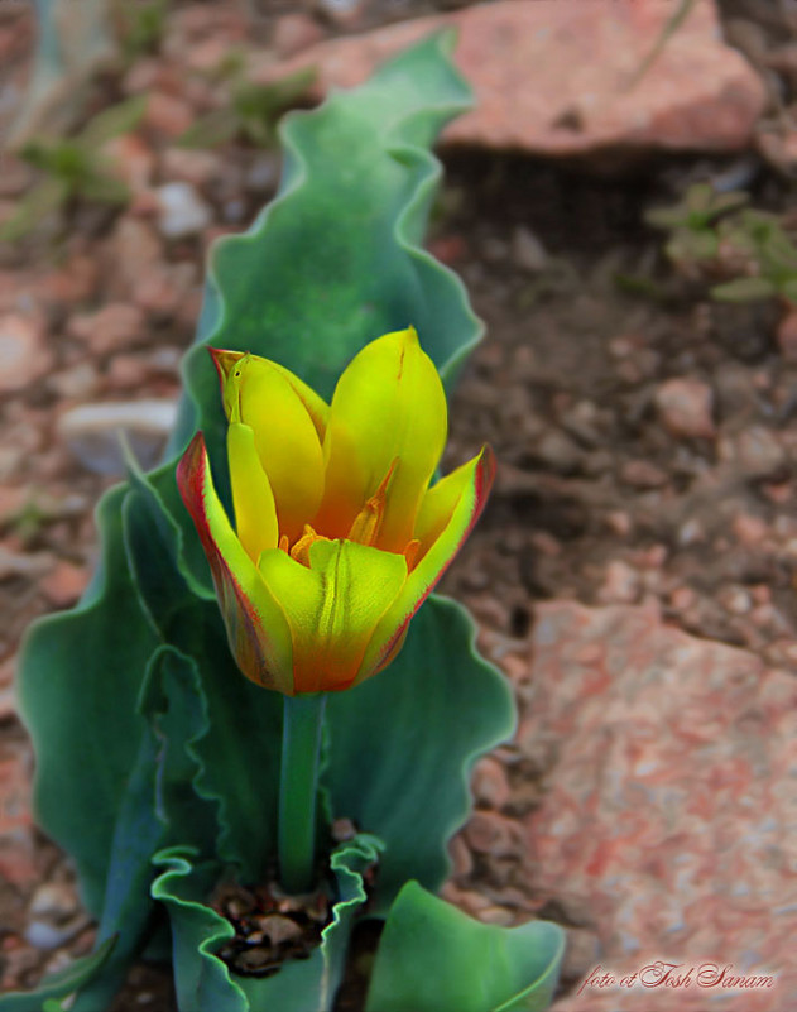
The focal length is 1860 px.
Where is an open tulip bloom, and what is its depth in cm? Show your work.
Pixel: (329, 536)
Edges: (283, 885), (366, 346)
Apparent span = √((366 - 283)² + (885 - 346)²) = 545 px
Physical span ≈ 8.0 cm
Distance from the camera = focal length · physical span / apparent span = 1860 · 8.0 / 545 = 27.3 cm
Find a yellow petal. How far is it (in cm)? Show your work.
Pixel: (235, 581)
Edges: (187, 450), (281, 690)
Apparent span = √((281 - 187)² + (690 - 450)²) = 258 px
Physical span ≈ 3.7 cm
Distance from the camera = focal length · physical span / apparent span = 1860 · 3.7 / 258 = 26.7 cm
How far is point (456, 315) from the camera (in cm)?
33.1
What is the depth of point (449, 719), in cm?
32.6
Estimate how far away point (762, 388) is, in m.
0.40
